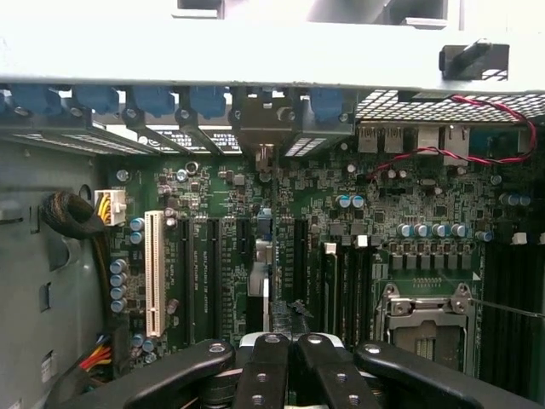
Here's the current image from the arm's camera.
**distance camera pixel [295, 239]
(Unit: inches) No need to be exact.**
Around 9 in.

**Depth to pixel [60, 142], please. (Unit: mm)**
Roughly 165 mm.

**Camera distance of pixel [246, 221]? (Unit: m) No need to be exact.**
Around 0.23 m.

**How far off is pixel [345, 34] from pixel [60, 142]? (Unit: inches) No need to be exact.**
It's about 6 in.

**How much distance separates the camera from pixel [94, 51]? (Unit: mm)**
Roughly 86 mm from the viewpoint.

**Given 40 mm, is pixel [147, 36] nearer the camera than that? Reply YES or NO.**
NO

